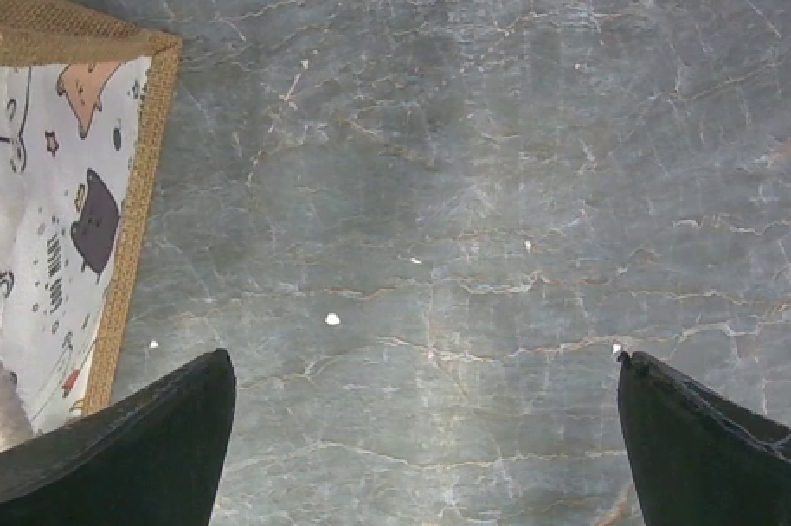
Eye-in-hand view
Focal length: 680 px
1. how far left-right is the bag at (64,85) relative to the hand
Roughly 0.126 metres left.
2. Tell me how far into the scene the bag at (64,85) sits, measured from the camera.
About 0.235 metres from the camera.
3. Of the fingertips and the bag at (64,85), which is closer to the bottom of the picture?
The fingertips are closer to the bottom edge than the bag at (64,85).
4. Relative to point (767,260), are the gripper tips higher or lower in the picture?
In the picture, the gripper tips appear lower than point (767,260).
